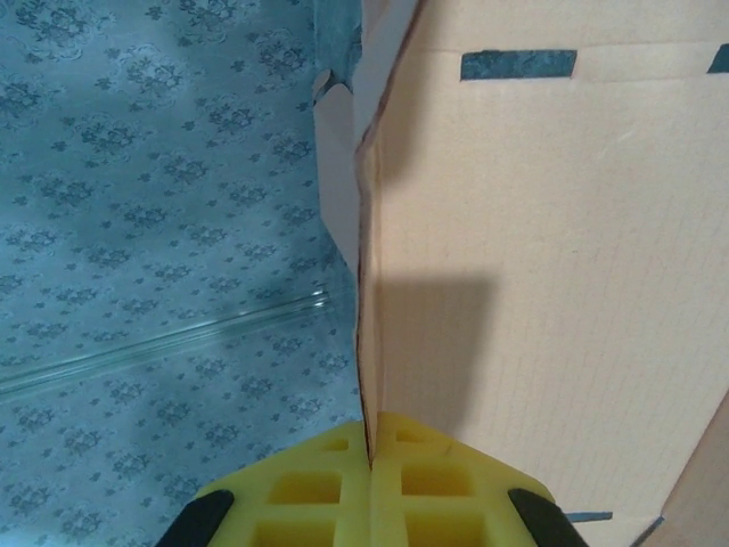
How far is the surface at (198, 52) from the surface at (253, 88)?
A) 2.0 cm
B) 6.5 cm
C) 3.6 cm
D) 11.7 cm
B) 6.5 cm
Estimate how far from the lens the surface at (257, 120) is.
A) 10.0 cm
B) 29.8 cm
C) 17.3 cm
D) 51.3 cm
D) 51.3 cm
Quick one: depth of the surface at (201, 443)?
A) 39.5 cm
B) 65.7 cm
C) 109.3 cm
B) 65.7 cm
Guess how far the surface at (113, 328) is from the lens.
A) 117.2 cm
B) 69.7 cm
B) 69.7 cm
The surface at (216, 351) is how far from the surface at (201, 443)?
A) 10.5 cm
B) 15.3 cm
B) 15.3 cm
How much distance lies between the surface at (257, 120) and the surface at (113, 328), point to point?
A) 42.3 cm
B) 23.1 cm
A) 42.3 cm
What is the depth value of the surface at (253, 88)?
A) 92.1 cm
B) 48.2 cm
B) 48.2 cm
